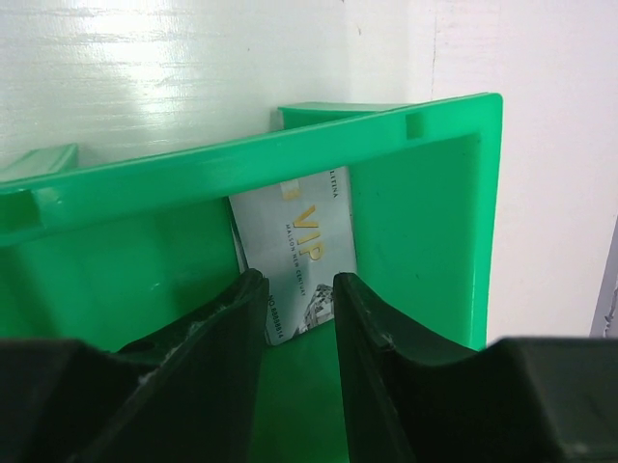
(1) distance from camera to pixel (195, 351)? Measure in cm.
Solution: Approximately 6.5 centimeters.
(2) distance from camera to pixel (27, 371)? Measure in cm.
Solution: Approximately 3.1 centimeters.
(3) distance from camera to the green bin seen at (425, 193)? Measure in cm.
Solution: Approximately 13.3 centimeters.
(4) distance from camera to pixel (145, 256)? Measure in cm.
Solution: Approximately 15.1 centimeters.
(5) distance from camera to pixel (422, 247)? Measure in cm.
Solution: Approximately 14.4 centimeters.
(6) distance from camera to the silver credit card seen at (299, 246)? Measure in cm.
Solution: Approximately 17.4 centimeters.
